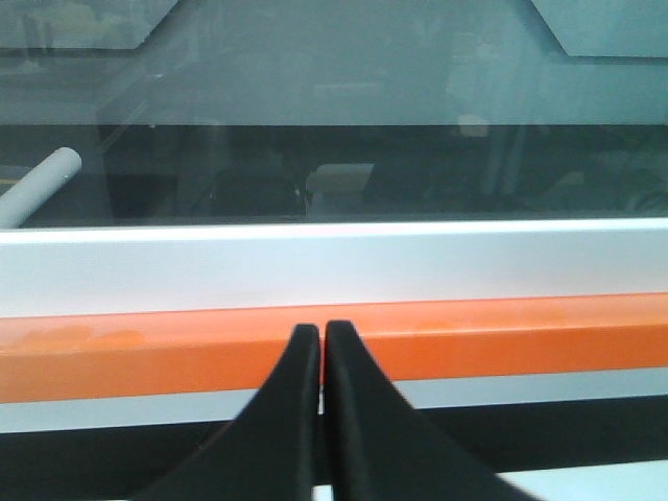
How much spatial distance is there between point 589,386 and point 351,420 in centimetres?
22.0

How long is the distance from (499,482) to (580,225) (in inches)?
7.23

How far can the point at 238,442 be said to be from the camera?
0.07m

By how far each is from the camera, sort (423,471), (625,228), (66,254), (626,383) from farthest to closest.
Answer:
1. (626,383)
2. (625,228)
3. (66,254)
4. (423,471)

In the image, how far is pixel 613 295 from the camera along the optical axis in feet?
0.79

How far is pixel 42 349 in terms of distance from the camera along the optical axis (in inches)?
7.75

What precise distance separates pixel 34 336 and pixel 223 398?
0.281 ft

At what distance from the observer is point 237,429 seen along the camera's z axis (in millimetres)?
75

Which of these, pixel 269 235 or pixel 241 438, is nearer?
pixel 241 438

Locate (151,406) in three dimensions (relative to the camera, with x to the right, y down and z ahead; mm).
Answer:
(-79, 82, 238)

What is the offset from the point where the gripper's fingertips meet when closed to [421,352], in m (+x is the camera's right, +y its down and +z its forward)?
(0.040, 0.022, 0.094)

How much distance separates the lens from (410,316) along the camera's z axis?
221 mm

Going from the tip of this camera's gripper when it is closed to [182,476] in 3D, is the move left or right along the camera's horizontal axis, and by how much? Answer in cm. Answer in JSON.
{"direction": "left", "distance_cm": 1.7}

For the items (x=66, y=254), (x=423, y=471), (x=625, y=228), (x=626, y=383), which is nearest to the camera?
(x=423, y=471)

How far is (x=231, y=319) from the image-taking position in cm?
21.6

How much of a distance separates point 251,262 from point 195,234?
2.5 cm

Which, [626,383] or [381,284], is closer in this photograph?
[381,284]

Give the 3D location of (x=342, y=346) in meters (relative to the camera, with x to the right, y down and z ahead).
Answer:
(0.004, 0.024, 0.102)

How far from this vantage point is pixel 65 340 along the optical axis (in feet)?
0.66

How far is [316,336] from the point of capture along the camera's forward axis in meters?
0.11

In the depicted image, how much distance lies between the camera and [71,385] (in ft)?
0.66

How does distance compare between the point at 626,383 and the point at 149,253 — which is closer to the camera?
the point at 149,253

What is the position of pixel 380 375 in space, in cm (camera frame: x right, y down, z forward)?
(1.0, 2.7, 9.2)

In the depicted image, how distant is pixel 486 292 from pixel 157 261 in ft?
0.47

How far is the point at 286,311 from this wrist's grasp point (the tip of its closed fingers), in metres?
0.10

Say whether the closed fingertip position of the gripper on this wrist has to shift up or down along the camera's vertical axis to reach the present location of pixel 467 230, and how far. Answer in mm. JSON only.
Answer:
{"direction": "up", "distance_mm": 29}

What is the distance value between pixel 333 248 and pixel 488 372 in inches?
3.33
